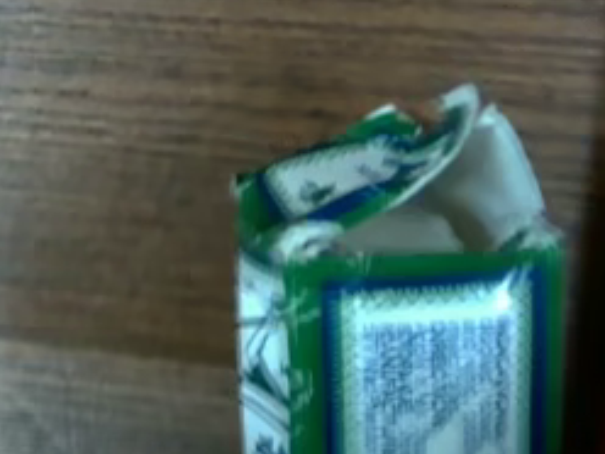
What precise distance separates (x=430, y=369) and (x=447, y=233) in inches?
0.51

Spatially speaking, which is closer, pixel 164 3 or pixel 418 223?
pixel 418 223

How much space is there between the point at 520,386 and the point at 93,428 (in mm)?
64

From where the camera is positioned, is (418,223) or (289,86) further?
(289,86)

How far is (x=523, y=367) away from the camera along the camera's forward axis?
3.22 inches

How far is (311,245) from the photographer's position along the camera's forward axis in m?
0.073

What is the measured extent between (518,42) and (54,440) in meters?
0.086

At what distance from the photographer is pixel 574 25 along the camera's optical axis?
102mm

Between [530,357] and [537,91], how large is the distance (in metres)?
0.037

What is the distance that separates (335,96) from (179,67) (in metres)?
0.021

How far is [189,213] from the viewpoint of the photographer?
10.8 centimetres

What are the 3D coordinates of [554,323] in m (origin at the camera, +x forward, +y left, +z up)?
(0.083, -0.024, -0.009)

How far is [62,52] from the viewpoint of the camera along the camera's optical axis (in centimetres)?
10.2

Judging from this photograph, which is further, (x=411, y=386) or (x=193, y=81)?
(x=193, y=81)

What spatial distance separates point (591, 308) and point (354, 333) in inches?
1.90

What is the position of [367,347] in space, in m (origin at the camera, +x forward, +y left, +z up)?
(0.076, -0.006, -0.011)

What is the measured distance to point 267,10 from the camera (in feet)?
0.332

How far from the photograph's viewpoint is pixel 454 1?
0.331 ft

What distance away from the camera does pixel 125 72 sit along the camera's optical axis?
0.338 feet

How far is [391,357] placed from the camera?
77 mm

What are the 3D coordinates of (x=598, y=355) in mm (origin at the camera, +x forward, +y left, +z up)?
(112, -38, -17)
